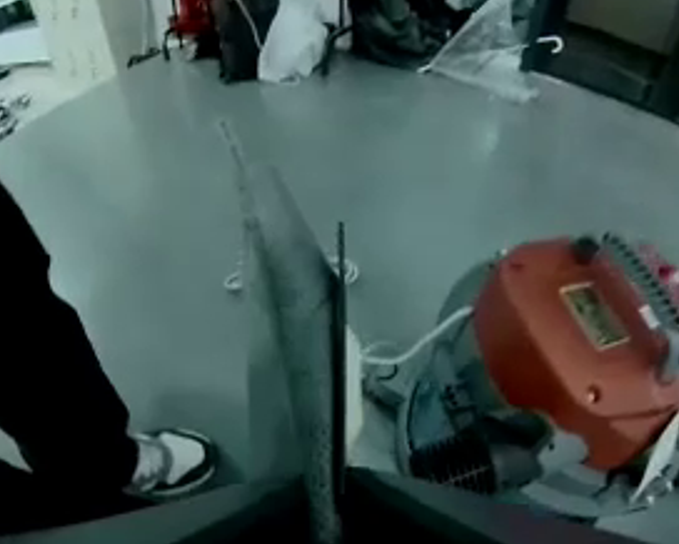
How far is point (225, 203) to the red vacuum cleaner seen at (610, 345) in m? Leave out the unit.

1.02

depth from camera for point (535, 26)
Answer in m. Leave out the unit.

1.74

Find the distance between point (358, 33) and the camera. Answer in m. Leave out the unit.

1.77

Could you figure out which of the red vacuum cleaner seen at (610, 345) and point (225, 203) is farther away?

point (225, 203)

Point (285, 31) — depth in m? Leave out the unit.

1.57

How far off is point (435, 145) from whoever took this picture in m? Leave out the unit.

1.29

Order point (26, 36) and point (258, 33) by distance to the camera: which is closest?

point (258, 33)

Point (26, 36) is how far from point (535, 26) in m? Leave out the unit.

4.80

